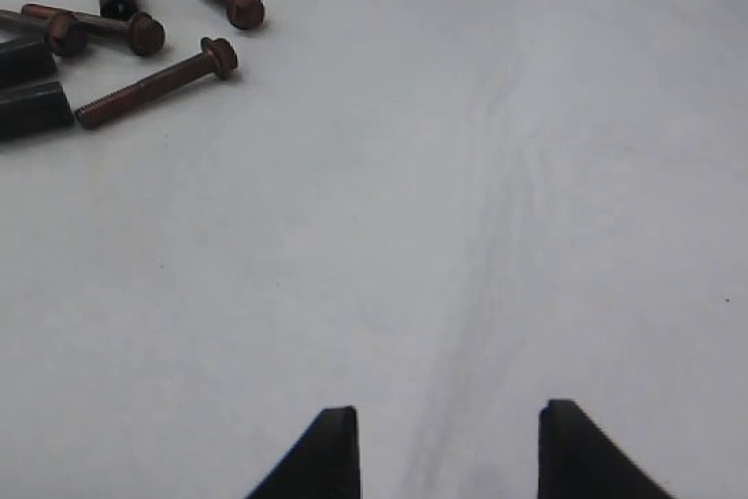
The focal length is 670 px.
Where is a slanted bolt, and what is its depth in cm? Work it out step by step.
Pixel: (158, 82)
Edges: (82, 125), (233, 50)
Apparent size = √((233 - 82)² + (125 - 50)²) = 169 px
Physical size ≈ 7.4 cm
Distance from the camera = focal length · physical size / apparent size = 670 · 7.4 / 169 = 29.3 cm
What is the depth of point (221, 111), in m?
0.31
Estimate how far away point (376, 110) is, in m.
0.32
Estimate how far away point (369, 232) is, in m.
0.27
